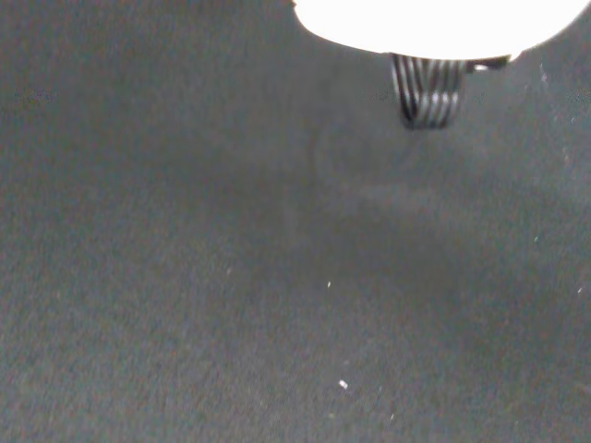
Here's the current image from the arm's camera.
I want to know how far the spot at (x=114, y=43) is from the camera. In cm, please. 22.3 cm
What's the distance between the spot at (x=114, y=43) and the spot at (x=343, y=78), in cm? 9.1 cm
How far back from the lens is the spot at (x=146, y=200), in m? 0.216 m
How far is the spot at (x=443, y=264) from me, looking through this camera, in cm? 20.8 cm
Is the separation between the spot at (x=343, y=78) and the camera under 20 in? yep
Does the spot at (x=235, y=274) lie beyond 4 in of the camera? yep
